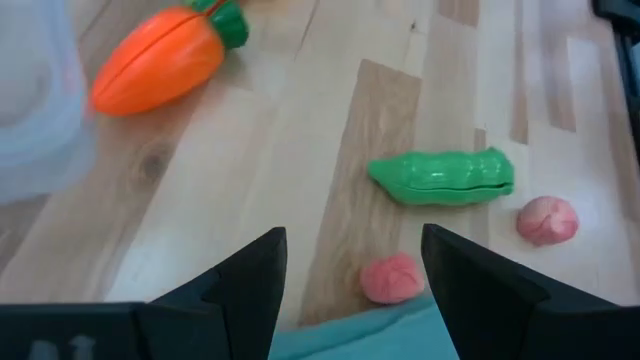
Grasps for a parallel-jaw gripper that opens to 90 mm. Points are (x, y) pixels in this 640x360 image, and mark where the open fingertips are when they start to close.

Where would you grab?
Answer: [[427, 147], [449, 228]]

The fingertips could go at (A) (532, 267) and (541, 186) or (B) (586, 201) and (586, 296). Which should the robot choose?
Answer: A

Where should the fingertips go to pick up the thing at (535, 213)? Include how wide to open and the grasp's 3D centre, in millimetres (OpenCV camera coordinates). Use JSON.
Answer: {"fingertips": [[518, 185], [555, 262]], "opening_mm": 51, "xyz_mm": [134, 25, 202]}

